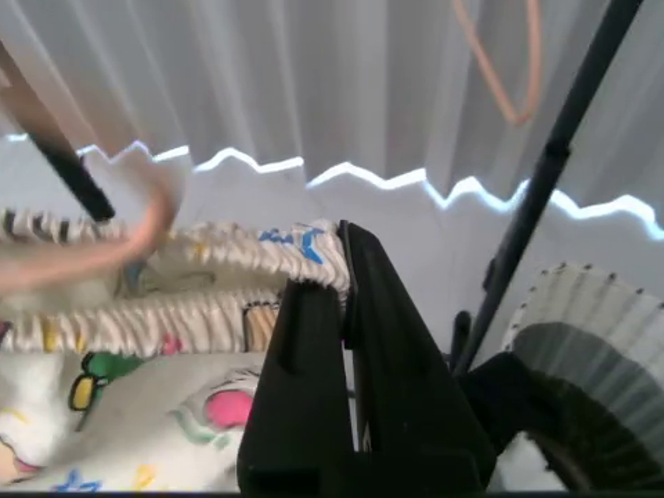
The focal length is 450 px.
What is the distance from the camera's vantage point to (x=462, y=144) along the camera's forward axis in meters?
1.181

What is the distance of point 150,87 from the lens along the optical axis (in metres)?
1.289

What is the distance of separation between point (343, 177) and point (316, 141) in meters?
0.161

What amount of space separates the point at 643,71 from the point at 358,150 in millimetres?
663

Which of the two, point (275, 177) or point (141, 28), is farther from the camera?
point (275, 177)

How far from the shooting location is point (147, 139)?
4.840 feet

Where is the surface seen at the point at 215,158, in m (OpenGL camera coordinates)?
(-0.395, 0.304, -1.482)

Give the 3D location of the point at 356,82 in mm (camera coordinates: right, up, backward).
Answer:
(58, 415, -1124)

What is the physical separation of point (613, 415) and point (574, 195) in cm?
59.6

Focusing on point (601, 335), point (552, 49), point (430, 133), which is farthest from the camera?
point (430, 133)

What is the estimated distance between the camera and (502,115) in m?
1.098

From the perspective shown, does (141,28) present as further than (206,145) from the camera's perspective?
No

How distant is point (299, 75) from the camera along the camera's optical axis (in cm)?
113.4

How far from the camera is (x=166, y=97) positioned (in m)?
1.296

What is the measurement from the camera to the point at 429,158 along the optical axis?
49.78 inches

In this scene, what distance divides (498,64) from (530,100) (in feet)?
0.372

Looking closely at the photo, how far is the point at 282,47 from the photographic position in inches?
42.80

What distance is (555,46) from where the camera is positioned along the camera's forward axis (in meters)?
0.938

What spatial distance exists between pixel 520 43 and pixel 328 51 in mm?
420

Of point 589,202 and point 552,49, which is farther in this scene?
point 589,202

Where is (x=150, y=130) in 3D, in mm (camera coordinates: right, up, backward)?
(-605, 392, -1442)

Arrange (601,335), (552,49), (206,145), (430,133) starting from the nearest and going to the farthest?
(601,335), (552,49), (430,133), (206,145)

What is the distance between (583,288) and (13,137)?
1.948 m
